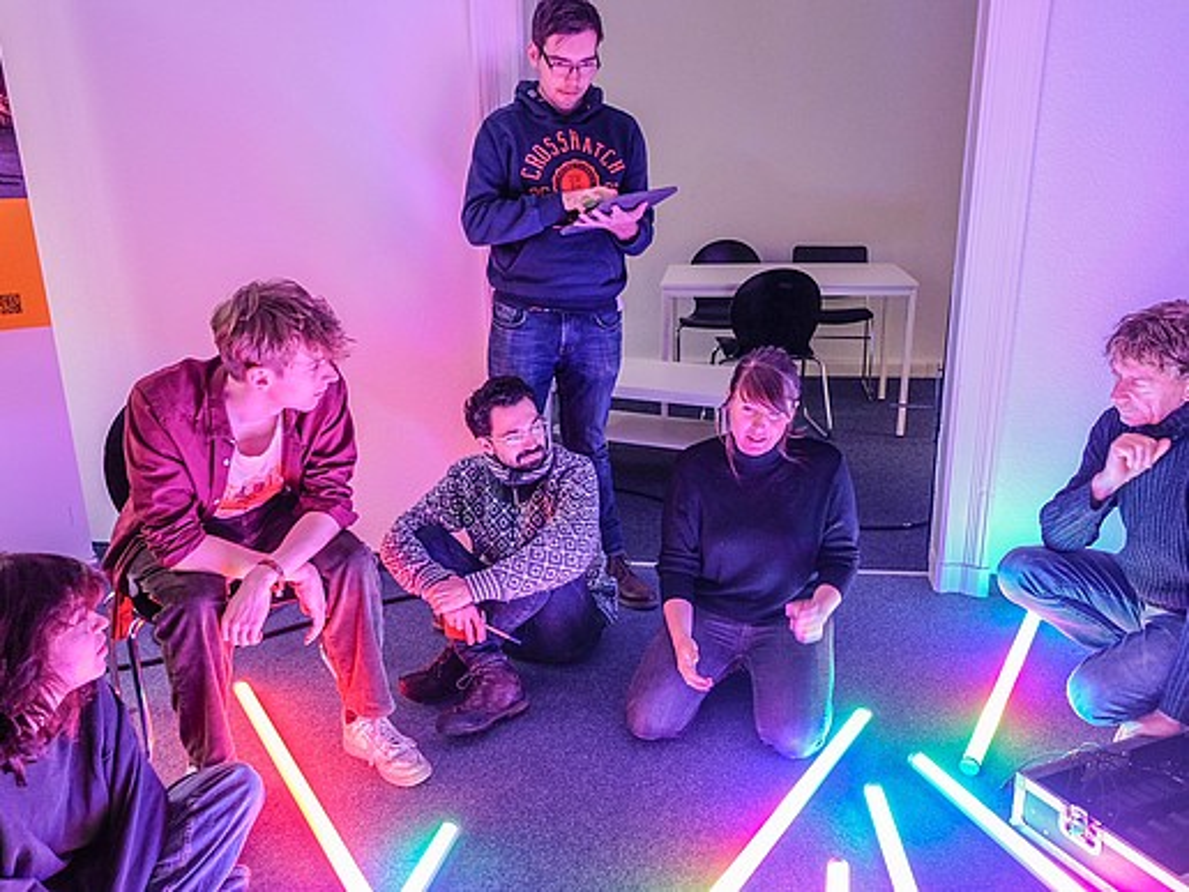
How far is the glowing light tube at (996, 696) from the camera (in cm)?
210.2
